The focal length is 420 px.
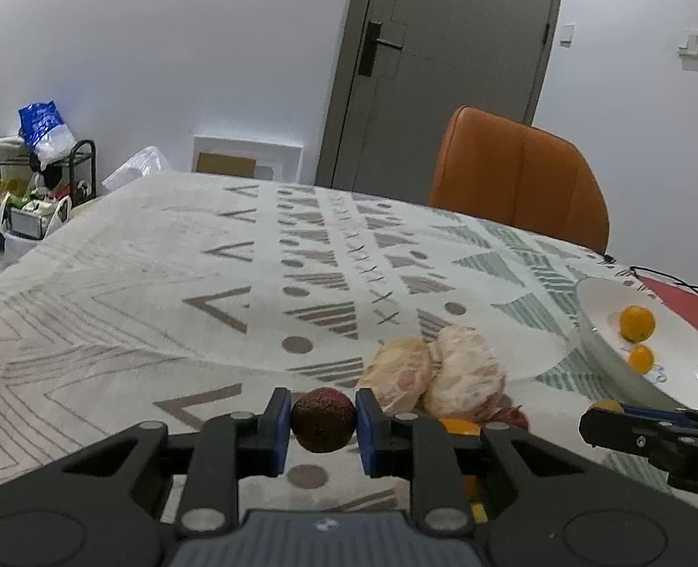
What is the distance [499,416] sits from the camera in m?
0.206

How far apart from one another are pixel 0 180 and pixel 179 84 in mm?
961

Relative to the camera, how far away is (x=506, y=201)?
830mm

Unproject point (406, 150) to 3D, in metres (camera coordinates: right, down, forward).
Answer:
(0.246, -0.561, 1.690)

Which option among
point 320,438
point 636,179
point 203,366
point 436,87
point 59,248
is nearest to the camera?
point 320,438

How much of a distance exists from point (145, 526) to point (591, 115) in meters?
1.657

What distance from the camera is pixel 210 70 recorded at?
1.448 meters

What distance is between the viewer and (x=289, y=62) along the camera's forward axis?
147.4 cm

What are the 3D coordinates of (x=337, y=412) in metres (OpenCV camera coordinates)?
(-0.003, 0.040, 0.125)

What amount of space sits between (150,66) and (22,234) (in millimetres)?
858

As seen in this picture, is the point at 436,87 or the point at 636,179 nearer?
the point at 636,179

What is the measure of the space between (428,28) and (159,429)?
1.768 meters

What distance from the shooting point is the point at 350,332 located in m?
0.270

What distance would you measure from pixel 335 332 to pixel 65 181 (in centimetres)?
177.0

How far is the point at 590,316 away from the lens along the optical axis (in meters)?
0.331

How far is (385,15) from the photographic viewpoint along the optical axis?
1.405 metres

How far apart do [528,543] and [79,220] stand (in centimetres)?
41.3

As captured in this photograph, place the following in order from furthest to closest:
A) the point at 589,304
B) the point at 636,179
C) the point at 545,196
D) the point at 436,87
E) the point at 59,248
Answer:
the point at 436,87
the point at 636,179
the point at 545,196
the point at 589,304
the point at 59,248

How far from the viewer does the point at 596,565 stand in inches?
1.66

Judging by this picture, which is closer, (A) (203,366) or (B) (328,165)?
(A) (203,366)

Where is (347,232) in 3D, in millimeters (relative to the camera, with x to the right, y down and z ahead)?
(-2, -51, 417)

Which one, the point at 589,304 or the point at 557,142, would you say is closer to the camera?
the point at 589,304

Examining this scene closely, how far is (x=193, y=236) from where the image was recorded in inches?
13.57
